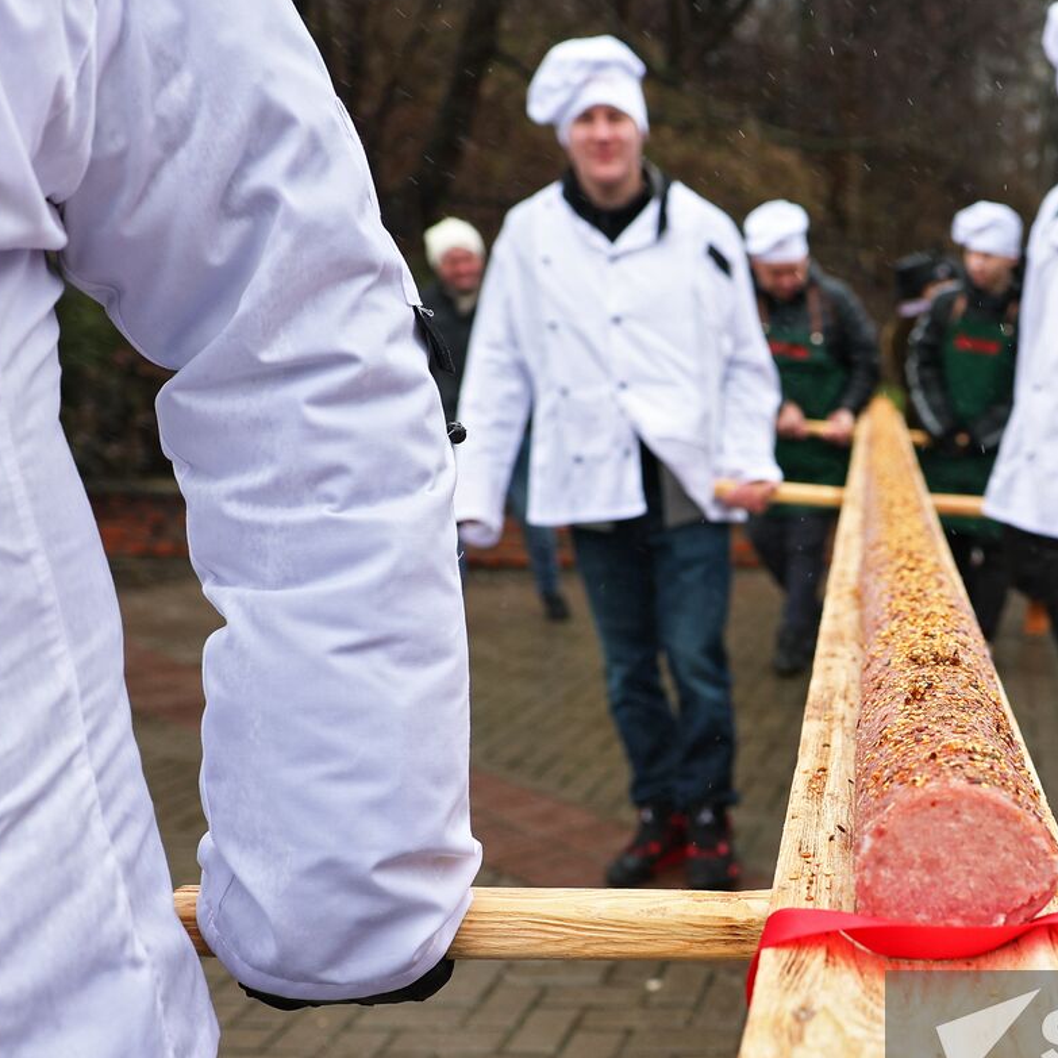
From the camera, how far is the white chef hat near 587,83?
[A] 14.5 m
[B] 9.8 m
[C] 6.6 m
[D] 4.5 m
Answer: D
